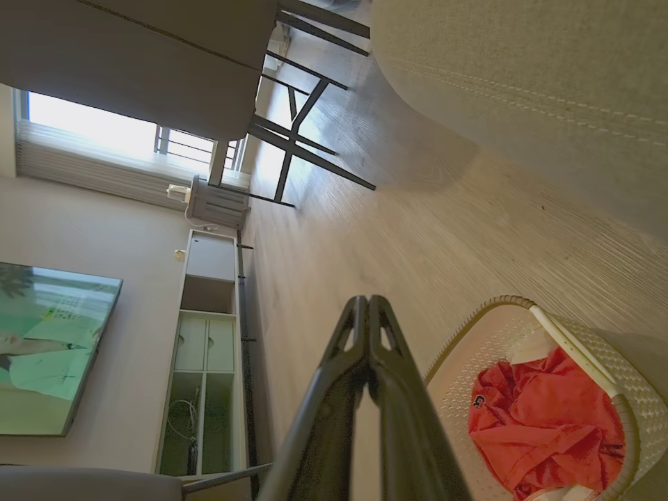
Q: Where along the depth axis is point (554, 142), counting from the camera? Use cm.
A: 20.4
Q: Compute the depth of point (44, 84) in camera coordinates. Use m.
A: 0.732
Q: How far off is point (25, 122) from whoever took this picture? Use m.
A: 3.357
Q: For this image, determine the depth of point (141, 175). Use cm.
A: 361.0
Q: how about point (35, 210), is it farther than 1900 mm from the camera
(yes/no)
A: Yes
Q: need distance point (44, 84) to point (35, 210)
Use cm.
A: 316.7
